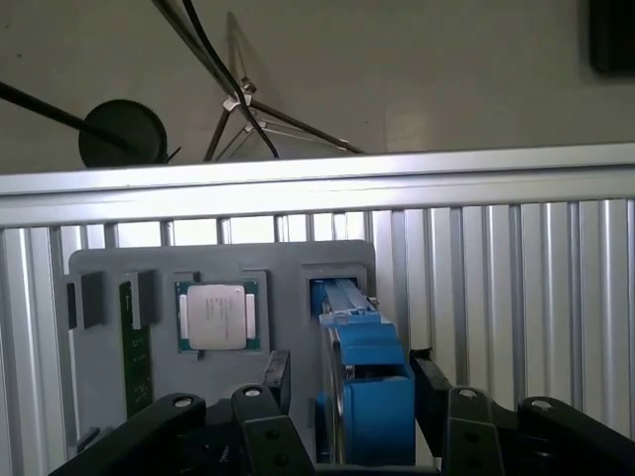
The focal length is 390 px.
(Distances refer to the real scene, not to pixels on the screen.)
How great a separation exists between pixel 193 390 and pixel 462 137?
1005 mm

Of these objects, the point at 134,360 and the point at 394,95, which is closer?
the point at 134,360

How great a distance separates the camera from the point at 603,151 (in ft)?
0.88

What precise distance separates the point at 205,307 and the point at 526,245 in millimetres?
219

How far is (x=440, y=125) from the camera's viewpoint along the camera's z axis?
105.9 cm

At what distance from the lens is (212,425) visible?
10.2 cm

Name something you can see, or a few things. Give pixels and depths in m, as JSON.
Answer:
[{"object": "green memory stick", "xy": [136, 362], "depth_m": 0.247}]

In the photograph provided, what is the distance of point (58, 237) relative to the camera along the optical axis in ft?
0.90

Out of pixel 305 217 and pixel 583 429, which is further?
pixel 305 217

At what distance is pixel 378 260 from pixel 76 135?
110.2cm

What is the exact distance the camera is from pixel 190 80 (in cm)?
105.1

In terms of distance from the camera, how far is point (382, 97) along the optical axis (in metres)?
1.06

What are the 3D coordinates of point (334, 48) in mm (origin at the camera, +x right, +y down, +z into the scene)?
(48, -528, 1054)

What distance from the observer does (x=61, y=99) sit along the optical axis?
1056 mm

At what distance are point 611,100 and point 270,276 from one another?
1224 millimetres

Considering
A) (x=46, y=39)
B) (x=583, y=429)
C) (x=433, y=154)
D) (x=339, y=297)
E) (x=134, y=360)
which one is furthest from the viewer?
(x=46, y=39)

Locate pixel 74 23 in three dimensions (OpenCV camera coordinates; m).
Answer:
(-0.653, -0.595, 1.048)

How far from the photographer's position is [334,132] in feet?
3.47
